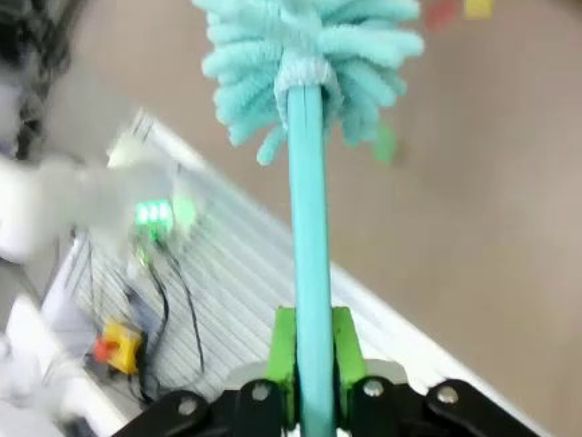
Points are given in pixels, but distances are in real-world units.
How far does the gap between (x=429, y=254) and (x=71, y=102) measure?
1974mm

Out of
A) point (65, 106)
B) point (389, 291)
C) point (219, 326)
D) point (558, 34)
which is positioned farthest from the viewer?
point (65, 106)

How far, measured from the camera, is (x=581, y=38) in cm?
48.1

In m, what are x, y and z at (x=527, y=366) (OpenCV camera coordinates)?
(0.288, 0.182, 0.533)

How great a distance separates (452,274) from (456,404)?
0.509 metres

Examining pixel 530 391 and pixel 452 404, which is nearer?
pixel 452 404

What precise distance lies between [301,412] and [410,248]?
50.9cm

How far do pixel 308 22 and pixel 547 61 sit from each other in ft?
1.634

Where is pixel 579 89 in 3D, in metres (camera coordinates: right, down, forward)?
(0.336, -0.145, 0.488)

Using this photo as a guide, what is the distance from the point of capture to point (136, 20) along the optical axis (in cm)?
77.2

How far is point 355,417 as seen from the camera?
0.097 m

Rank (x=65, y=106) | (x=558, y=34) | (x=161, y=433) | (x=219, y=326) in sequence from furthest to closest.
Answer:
(x=65, y=106) → (x=219, y=326) → (x=558, y=34) → (x=161, y=433)

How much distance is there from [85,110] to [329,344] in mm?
2162

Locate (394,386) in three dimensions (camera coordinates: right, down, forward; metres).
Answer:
(0.024, 0.038, 0.106)

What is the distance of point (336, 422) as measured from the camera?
4.69 inches

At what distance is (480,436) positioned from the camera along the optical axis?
0.087m

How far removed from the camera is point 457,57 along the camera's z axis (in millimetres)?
558

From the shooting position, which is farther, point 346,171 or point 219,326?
point 219,326

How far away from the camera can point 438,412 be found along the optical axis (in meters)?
0.096

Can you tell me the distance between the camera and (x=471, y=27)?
548 millimetres

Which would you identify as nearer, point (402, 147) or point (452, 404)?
point (452, 404)

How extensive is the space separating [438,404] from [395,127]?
54.3 centimetres

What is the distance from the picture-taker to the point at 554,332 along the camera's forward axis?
1.693 ft
